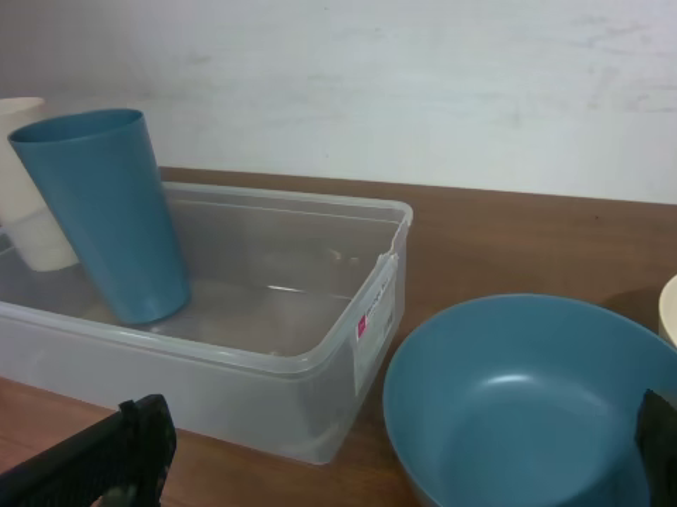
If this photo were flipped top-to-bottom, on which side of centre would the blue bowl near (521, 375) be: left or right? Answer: right
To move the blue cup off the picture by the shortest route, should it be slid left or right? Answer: left
